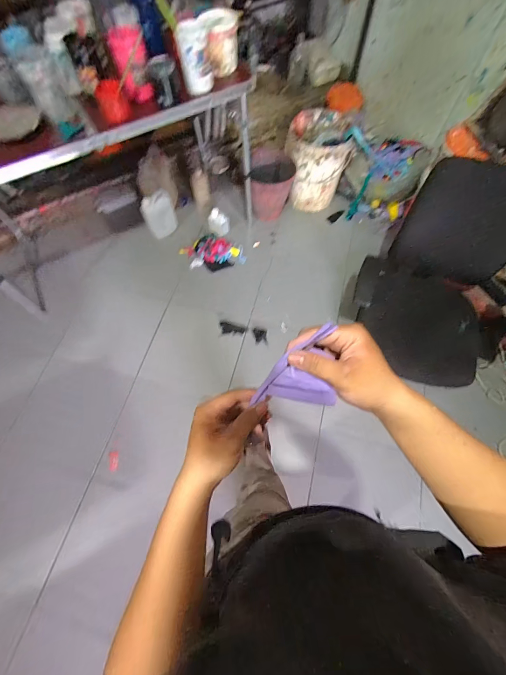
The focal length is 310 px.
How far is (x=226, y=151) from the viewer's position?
1.76 meters

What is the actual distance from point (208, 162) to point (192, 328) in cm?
100.3

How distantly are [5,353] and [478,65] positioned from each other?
2.26 metres

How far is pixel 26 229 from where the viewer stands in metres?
1.51

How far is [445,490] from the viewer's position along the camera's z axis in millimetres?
286

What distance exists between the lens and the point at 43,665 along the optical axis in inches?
36.92

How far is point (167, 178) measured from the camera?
5.153ft

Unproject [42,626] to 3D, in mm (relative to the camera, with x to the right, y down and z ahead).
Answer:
(-670, 919, 976)

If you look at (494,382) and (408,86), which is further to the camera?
(408,86)

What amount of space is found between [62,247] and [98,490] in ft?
3.93

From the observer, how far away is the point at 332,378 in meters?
0.27

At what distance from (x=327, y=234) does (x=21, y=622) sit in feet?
6.54

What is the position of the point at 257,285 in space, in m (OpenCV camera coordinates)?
(0.024, -0.262, 1.534)

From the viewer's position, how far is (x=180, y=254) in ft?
5.04

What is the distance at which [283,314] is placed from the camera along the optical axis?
4.860 feet

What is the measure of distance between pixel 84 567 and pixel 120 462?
1.113 feet

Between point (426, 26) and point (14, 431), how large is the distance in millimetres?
2449

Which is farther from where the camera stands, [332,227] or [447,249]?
[332,227]

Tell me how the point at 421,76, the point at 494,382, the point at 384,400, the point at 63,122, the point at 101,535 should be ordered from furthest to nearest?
the point at 421,76 → the point at 494,382 → the point at 101,535 → the point at 63,122 → the point at 384,400

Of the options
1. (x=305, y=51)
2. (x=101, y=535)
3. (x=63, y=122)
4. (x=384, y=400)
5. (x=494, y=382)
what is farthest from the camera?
(x=305, y=51)

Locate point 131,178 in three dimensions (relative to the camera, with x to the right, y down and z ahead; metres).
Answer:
(-0.618, -0.809, 1.562)

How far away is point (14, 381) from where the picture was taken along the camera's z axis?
46.44 inches

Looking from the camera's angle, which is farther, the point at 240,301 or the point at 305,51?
the point at 305,51
